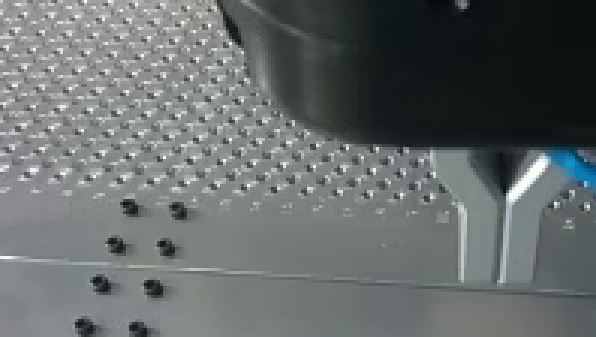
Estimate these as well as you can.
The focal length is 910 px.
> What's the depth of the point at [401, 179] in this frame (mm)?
about 597 mm
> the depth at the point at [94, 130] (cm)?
about 65.0 cm
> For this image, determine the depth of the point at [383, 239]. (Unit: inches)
about 22.2 in
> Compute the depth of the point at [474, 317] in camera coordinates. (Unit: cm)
about 51.7 cm
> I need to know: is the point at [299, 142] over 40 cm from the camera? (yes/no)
yes
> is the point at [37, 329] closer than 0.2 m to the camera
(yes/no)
no
